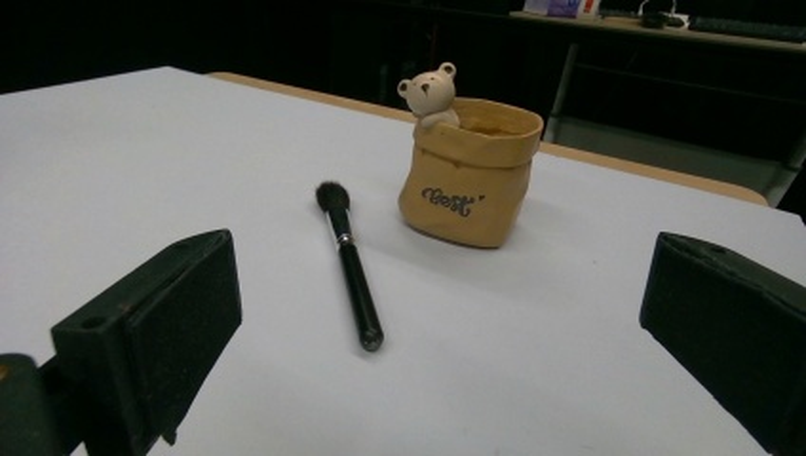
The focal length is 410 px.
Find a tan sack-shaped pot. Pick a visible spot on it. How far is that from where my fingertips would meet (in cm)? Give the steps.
Where the fingertips would meet: pixel (434, 259), depth ≈ 11.2 cm
Tan sack-shaped pot: pixel (466, 187), depth ≈ 24.5 cm
Ahead = object depth - fingertip depth = 24.5 - 11.2 = 13.3 cm
Right of the fingertips ≈ 3.0 cm
Down from the fingertips ≈ -3.3 cm
Straight-line distance = √(ahead² + right² + down²) = √(13.3² + 3.0² + (-3.3)²) = 14.0 cm
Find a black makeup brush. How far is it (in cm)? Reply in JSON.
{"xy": [331, 194], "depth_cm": 29.0}
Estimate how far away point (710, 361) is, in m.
0.074
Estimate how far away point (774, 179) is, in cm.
131.9
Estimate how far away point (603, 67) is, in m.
1.457
